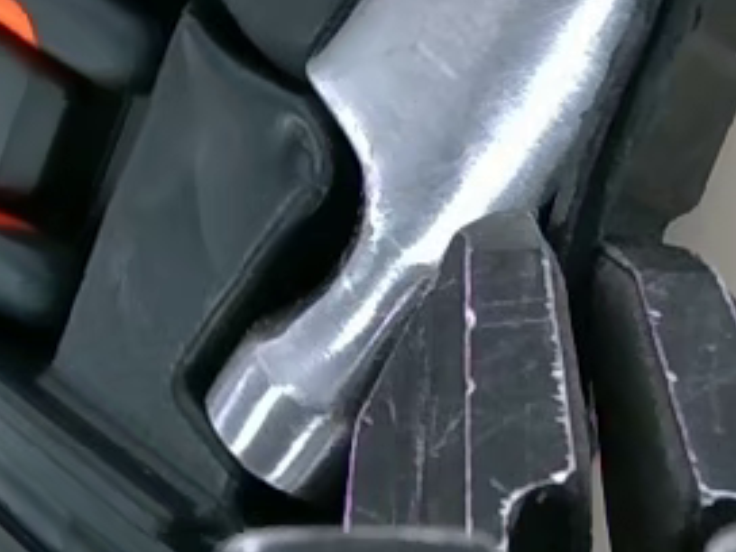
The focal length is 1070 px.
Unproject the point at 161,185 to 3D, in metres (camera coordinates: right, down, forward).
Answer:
(-0.025, -0.011, 0.133)

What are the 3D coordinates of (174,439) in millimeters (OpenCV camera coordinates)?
(-24, 20, 140)

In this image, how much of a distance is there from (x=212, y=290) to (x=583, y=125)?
2.03 inches

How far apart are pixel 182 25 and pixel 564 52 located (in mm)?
50

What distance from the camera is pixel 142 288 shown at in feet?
0.46

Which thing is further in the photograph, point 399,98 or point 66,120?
point 66,120

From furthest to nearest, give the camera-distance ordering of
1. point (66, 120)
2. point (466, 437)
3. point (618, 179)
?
point (66, 120) > point (618, 179) > point (466, 437)

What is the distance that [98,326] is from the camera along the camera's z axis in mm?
148

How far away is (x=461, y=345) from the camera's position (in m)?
0.07

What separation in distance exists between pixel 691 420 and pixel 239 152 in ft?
0.23

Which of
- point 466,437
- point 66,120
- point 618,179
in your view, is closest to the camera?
point 466,437

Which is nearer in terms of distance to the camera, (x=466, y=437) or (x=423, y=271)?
(x=466, y=437)

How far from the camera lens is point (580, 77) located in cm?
10.1

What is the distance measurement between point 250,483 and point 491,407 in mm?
68

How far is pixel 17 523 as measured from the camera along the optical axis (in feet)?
0.51

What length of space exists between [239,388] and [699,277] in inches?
2.16

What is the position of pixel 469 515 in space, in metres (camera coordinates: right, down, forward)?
(0.006, 0.014, 0.062)

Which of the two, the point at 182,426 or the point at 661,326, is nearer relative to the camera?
the point at 661,326

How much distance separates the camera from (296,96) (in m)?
0.12

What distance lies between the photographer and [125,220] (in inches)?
5.48

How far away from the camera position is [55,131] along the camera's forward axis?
6.36 inches

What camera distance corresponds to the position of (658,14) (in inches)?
3.77

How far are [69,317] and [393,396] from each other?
0.10 m
